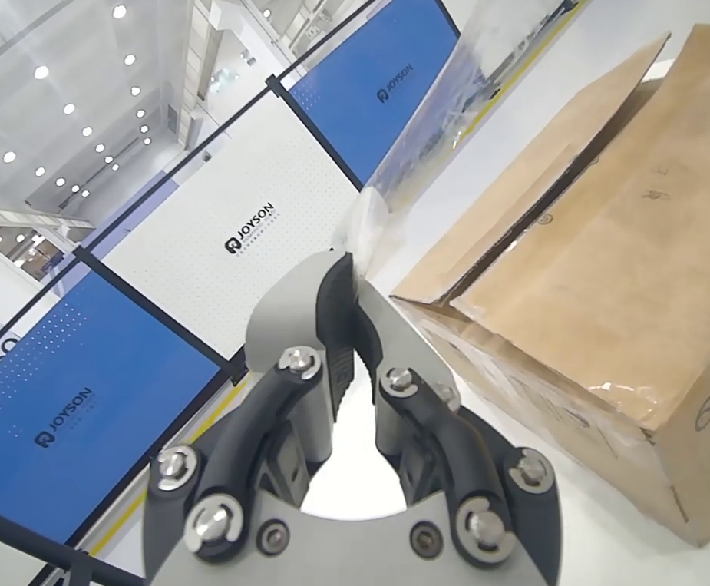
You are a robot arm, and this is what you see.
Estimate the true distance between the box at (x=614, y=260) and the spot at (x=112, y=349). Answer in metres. About 2.343 m, straight-line.
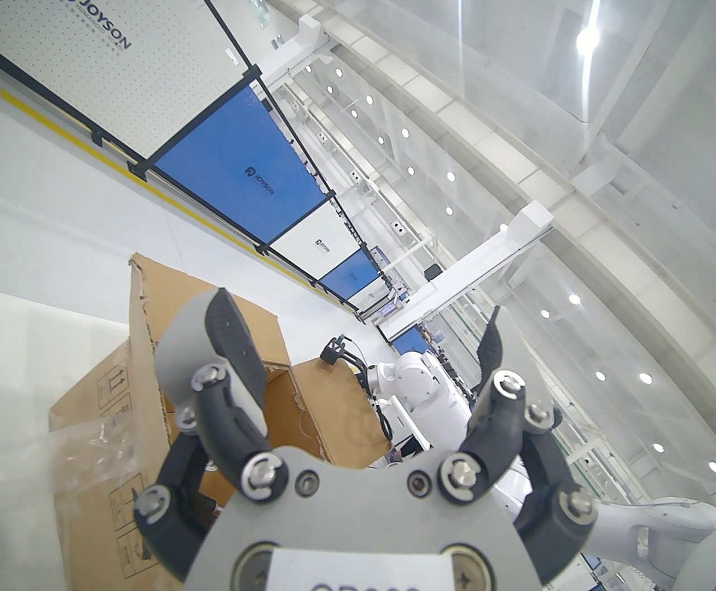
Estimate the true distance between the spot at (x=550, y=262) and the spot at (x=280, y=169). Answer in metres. About 7.574 m, straight-line.
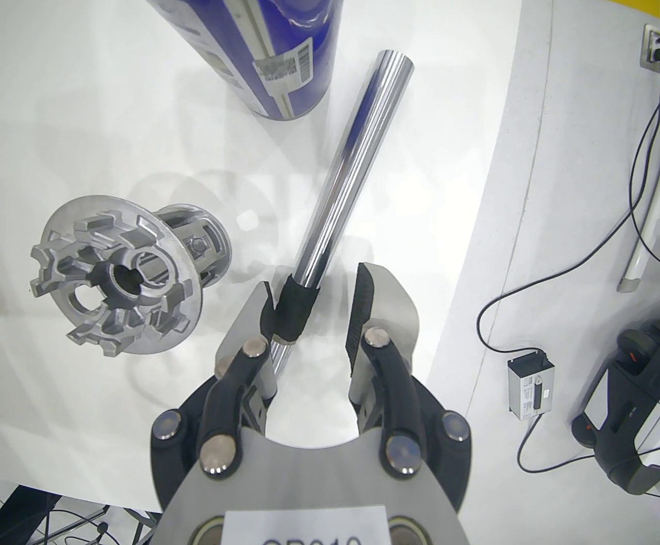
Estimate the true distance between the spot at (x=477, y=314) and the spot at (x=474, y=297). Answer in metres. About 0.061 m, straight-line.
